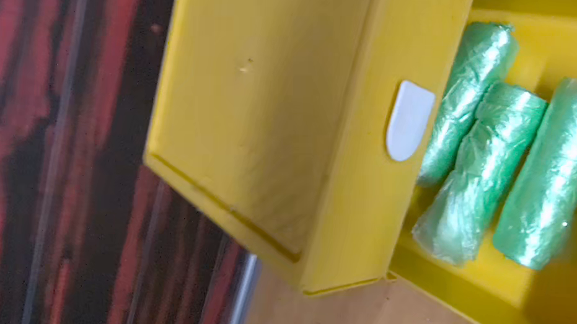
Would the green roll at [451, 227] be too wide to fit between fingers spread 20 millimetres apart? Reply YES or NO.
YES.

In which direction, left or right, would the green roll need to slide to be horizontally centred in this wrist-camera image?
Left.

